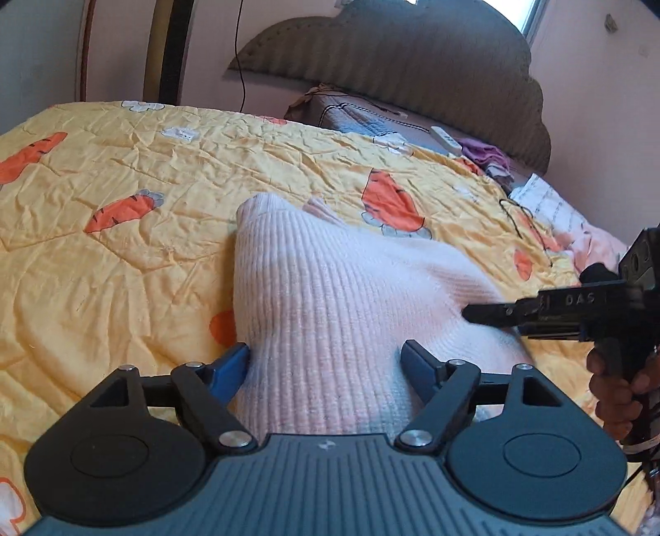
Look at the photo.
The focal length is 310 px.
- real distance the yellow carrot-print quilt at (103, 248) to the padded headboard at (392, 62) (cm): 143.4
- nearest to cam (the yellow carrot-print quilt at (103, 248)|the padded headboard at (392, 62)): yellow carrot-print quilt
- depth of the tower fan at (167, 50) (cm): 62.7
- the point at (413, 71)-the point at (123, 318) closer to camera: point at (123, 318)
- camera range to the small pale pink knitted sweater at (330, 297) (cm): 15.6
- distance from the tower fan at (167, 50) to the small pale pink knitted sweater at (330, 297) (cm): 93.0
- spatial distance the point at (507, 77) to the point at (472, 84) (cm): 25.9
